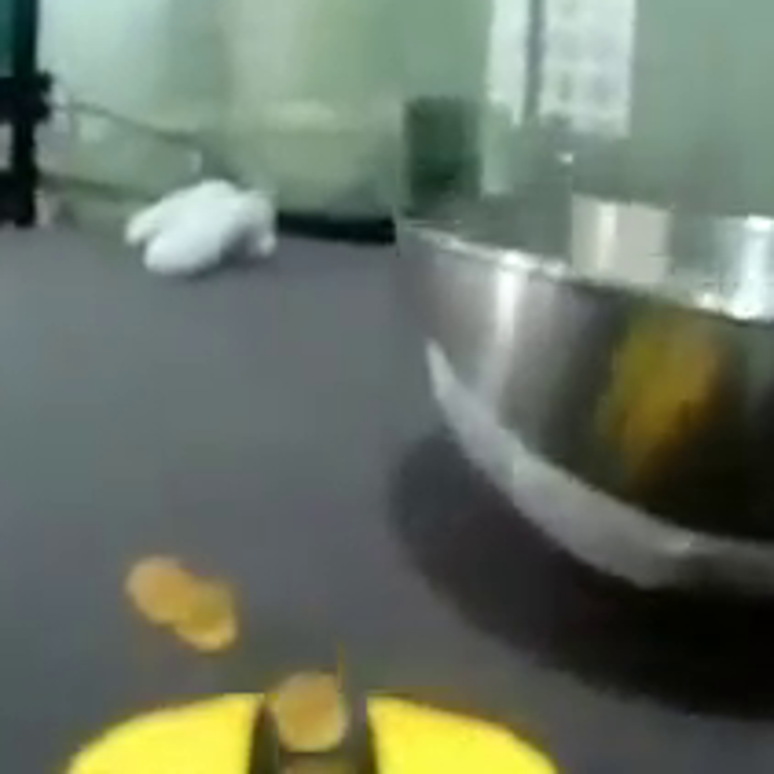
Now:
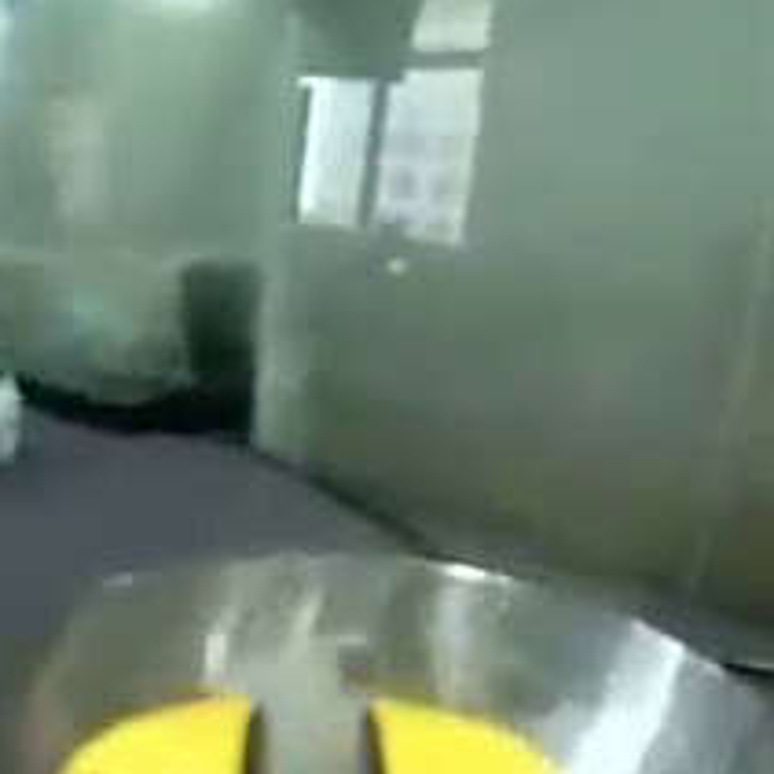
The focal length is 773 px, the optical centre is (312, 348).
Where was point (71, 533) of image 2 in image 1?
[345, 299]
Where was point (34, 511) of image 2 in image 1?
[304, 288]
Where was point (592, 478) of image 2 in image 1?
out of view
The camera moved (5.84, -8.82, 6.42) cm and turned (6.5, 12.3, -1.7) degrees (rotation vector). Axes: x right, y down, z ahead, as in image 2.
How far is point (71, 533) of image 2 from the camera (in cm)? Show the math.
Match in image 1: (345, 299)
Lens distortion: too large to triangulate
Depth: about 44.4 cm
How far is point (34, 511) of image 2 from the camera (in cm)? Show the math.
Match in image 1: (304, 288)
Lens distortion: too large to triangulate
Depth: about 46.8 cm
